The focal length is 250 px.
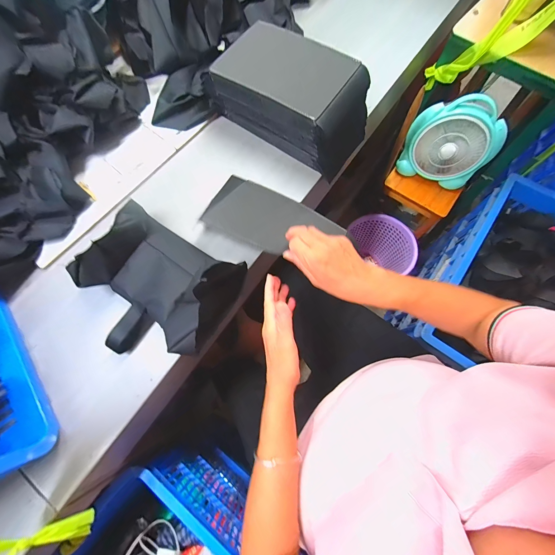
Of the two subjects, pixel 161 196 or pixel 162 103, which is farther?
pixel 162 103

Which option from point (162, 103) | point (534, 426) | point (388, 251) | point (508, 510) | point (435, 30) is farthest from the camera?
point (388, 251)

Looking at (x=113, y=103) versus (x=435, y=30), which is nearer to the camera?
(x=113, y=103)

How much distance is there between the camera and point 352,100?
44.7 cm

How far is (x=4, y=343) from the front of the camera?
0.404m

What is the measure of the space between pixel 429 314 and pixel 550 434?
0.671 ft

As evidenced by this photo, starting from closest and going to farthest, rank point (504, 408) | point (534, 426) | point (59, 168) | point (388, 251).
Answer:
point (534, 426), point (504, 408), point (59, 168), point (388, 251)

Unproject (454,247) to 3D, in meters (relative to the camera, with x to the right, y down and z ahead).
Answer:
(0.620, -0.105, 0.893)

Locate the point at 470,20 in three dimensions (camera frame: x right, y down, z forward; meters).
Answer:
(0.481, -0.639, 0.633)

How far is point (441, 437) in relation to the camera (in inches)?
9.36

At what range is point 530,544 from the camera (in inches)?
6.03

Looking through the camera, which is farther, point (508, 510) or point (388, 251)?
point (388, 251)

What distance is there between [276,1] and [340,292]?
0.687 m

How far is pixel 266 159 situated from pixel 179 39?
1.041ft

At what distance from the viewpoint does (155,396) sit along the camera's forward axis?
483 mm

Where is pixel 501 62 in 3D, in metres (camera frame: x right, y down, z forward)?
(0.519, -0.496, 0.589)

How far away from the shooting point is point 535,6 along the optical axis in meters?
0.574

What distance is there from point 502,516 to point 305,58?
562mm

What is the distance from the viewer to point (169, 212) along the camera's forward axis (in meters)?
0.481

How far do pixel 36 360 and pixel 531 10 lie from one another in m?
1.230

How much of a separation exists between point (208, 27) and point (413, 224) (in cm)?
113.8

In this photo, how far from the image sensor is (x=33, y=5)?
416 mm

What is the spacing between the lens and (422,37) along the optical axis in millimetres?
672
